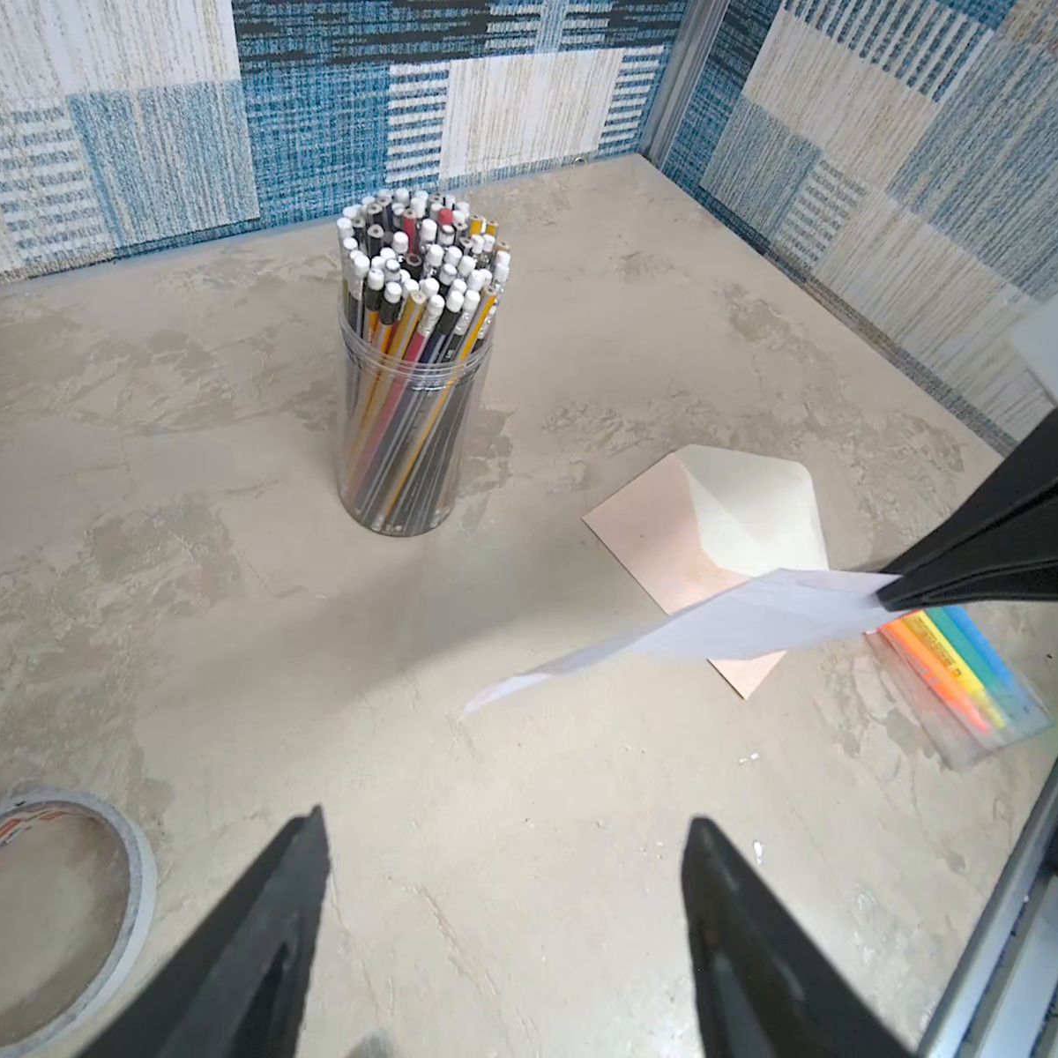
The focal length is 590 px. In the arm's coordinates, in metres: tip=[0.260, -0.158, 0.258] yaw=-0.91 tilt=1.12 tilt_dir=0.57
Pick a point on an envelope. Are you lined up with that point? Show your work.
Envelope: at (659, 542)
Going straight down, the gripper lands at: (403, 945)
Offset right in the image ≈ 0.173 m
Offset up in the image ≈ 0.237 m
Image right, in the arm's axes = (cos(yaw), sin(yaw)) = (cos(-0.91), sin(-0.91)) = (0.614, -0.790)
Image up, in the arm's axes = (-sin(yaw), cos(yaw)) = (0.790, 0.614)
Move = offset right × image right + offset up × image up = 0.173 × (0.614, -0.790) + 0.237 × (0.790, 0.614) = (0.293, 0.009) m
Target = tip + move = (0.260, -0.158) + (0.293, 0.009) = (0.553, -0.149) m
Length of the move = √(0.293² + 0.009²) = 0.293 m
Lined up (within 0.02 m)? 0.293 ≥ 0.02, so no
